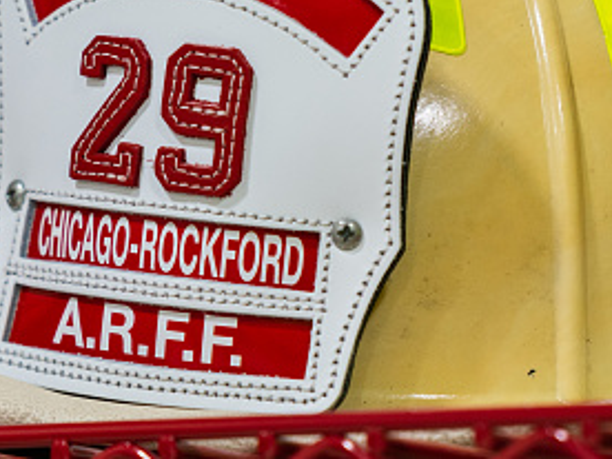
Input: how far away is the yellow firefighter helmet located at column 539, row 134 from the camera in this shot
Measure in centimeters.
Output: I'd say 64.9 centimeters.
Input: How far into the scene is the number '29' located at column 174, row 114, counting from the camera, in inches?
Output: Approximately 25.6 inches.
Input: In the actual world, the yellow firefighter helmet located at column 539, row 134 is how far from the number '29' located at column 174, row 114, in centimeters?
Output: They're about 11.3 centimeters apart.
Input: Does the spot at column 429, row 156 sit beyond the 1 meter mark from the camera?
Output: Nope
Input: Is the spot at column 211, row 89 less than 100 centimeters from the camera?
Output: Yep
